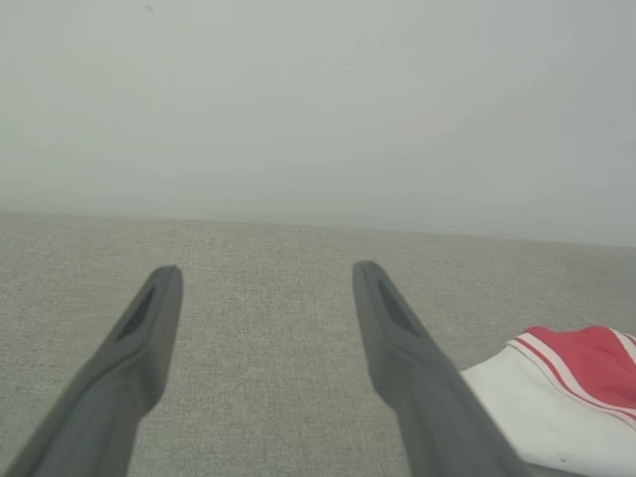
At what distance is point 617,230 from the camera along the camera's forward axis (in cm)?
69.9

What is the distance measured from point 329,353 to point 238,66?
358 mm

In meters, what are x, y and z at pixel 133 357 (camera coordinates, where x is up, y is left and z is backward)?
(-0.021, 0.032, -0.072)

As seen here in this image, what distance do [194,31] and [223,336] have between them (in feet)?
1.159

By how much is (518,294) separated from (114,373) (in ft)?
1.131

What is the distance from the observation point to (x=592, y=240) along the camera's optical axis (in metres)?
0.702

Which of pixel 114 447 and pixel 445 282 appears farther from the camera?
pixel 445 282

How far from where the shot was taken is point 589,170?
0.633m

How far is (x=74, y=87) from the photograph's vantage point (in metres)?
0.464

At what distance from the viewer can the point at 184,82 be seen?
48.1 cm

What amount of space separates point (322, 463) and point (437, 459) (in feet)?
0.512

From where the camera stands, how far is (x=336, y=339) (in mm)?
274

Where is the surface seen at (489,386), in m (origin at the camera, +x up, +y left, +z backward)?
(-0.087, -0.100, -0.256)

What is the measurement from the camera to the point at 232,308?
0.285 metres

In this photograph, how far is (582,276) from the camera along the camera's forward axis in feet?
1.333

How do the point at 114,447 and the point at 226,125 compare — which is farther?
the point at 226,125

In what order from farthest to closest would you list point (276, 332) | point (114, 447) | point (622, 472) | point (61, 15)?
point (61, 15) → point (276, 332) → point (622, 472) → point (114, 447)

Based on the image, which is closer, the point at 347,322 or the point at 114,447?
the point at 114,447

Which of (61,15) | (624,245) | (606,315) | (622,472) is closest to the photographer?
(622,472)

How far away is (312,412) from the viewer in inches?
8.80

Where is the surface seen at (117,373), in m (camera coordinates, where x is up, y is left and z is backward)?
(-0.023, 0.034, -0.069)

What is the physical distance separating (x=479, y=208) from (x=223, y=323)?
1.563 feet

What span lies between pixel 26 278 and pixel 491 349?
0.319 m
